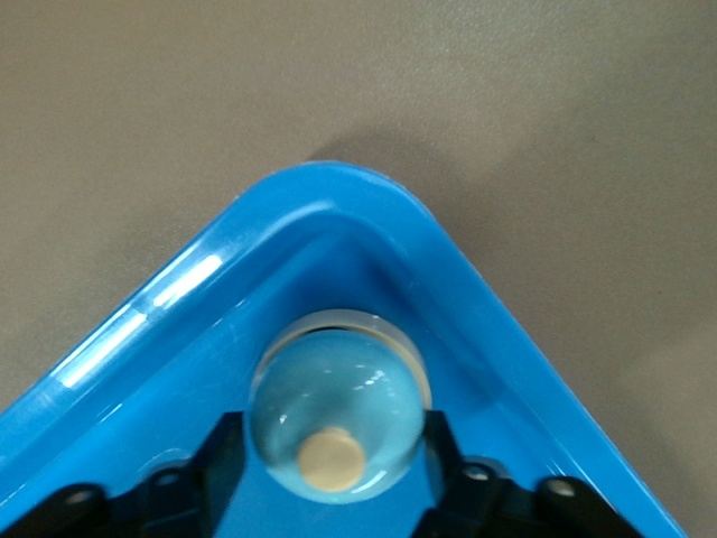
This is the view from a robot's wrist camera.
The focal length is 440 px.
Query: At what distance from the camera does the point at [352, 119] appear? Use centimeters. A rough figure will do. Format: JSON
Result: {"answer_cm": 14}
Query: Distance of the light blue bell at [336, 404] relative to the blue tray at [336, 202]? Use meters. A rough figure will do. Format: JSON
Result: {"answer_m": 0.06}
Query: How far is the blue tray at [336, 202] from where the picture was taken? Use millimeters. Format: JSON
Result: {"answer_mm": 117}
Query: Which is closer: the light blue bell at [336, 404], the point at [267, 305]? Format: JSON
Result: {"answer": "light blue bell at [336, 404]"}
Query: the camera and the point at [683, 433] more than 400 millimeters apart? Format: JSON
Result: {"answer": false}
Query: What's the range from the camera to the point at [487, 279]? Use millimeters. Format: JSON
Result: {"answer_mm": 155}
